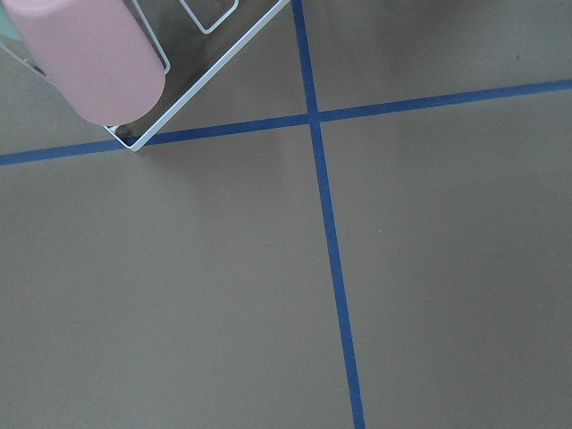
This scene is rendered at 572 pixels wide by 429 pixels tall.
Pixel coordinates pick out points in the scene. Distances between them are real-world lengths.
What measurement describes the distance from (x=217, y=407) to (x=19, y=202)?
10.43 inches

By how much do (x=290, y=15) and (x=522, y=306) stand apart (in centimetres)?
35.2

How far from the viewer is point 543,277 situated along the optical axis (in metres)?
0.390

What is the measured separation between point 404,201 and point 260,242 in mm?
141

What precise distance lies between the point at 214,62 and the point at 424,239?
259 millimetres

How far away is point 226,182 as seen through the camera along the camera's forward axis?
1.283 ft

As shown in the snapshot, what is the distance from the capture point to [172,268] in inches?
15.18

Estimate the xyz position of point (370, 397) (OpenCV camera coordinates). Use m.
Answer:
(0.077, 0.166, 0.382)

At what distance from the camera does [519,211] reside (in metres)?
0.393

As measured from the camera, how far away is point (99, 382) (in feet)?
1.242

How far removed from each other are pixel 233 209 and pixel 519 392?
1.035 feet

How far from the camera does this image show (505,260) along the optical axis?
1.281ft

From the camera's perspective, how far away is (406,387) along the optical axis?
0.383 metres

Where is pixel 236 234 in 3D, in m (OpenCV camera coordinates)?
(-0.047, 0.016, 0.388)

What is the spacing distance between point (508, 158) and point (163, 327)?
362 millimetres

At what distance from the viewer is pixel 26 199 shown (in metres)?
0.387

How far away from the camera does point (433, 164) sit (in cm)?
39.5

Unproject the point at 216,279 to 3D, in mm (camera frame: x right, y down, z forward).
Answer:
(-65, 58, 386)
